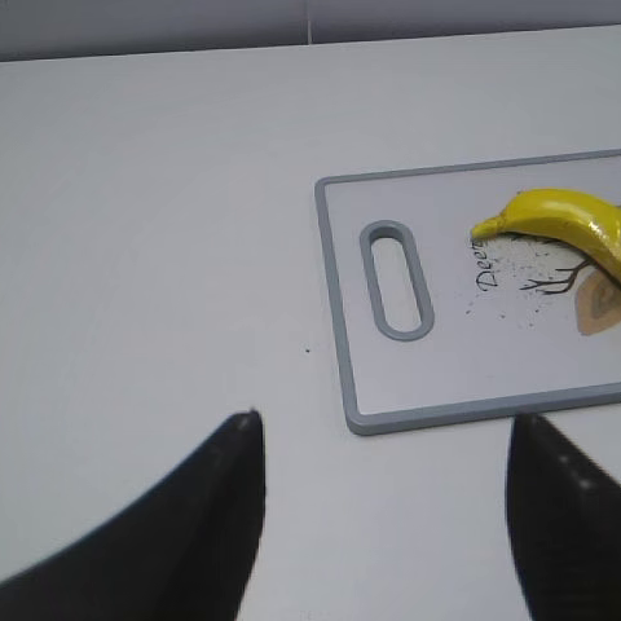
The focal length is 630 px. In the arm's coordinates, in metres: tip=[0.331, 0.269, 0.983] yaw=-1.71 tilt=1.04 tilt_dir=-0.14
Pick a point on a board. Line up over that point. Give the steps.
Board: pixel (524, 329)
Spot straight below the gripper: below the picture
Offset right in the picture ≈ 0.096 m
Offset up in the picture ≈ 0.191 m
Picture right, in the arm's axes = (cos(yaw), sin(yaw)) = (cos(-1.71), sin(-1.71)) = (-0.139, -0.990)
Picture up, in the arm's axes = (-sin(yaw), cos(yaw)) = (0.990, -0.139)
Move = offset right · picture right + offset up · picture up = 0.096 · (-0.139, -0.990) + 0.191 · (0.990, -0.139) = (0.176, -0.122) m
Goal = tip + move = (0.331, 0.269) + (0.176, -0.122) = (0.507, 0.147) m
Length of the move = √(0.176² + (-0.122)²) = 0.214 m
Lined up to begin with (within 0.02 m)? 0.214 ≥ 0.02, so no
